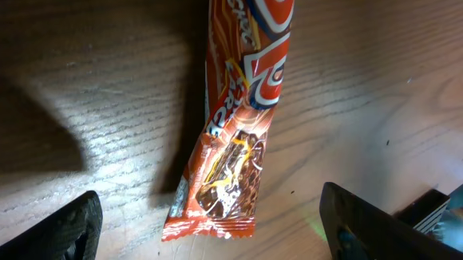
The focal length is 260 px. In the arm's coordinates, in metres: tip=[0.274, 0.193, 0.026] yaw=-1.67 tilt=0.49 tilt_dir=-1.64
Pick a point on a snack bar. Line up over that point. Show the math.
Snack bar: at (251, 68)
Going straight down, the gripper lands at: (184, 181)
Error right in the image ~ 0.023 m
Error up in the image ~ 0.048 m
Image right, in the arm's axes = (cos(yaw), sin(yaw)) = (cos(-1.67), sin(-1.67)) = (-0.099, -0.995)
Image up, in the arm's axes = (-sin(yaw), cos(yaw)) = (0.995, -0.099)
Move = error right * image right + error up * image up = 0.023 * (-0.099, -0.995) + 0.048 * (0.995, -0.099) = (0.045, -0.028) m
New position = tip + move = (0.274, 0.193) + (0.045, -0.028) = (0.319, 0.165) m
Length of the move = sqrt(0.045**2 + (-0.028)**2) = 0.053 m
Lined up before moving (within 0.02 m)? 0.053 >= 0.02, so no
